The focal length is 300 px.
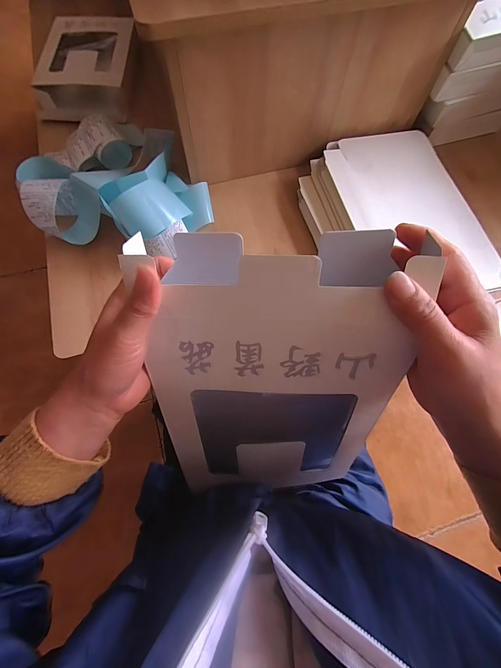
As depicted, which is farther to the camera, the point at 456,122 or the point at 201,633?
the point at 456,122

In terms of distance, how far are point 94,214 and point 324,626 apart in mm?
684

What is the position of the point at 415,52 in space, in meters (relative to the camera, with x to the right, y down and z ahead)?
(0.301, -0.511, 0.537)

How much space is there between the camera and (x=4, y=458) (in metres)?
0.216

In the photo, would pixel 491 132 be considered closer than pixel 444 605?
No

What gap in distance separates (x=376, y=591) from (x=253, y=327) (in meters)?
0.190

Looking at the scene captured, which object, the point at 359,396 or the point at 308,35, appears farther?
the point at 308,35

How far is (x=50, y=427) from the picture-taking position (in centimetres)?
21.4

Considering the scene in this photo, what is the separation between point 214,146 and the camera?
0.595m

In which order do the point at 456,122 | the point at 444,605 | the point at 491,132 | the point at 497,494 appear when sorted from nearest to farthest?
the point at 444,605 → the point at 497,494 → the point at 456,122 → the point at 491,132

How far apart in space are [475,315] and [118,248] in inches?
24.68

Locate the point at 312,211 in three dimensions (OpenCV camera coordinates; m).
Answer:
(0.129, -0.255, 0.614)

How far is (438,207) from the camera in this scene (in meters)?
0.596

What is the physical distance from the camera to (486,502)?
0.814 feet

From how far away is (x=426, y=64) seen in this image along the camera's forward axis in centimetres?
55.9

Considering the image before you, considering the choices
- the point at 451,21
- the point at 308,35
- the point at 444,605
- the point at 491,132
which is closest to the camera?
the point at 444,605

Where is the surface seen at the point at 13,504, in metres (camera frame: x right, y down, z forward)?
(-0.171, 0.124, 0.214)

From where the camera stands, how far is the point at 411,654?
6.35 inches

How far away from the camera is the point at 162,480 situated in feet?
1.543

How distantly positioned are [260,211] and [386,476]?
0.861 metres

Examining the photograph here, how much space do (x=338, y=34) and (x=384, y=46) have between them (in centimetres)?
10.6

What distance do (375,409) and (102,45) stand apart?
1.053 m

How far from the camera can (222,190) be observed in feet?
2.221
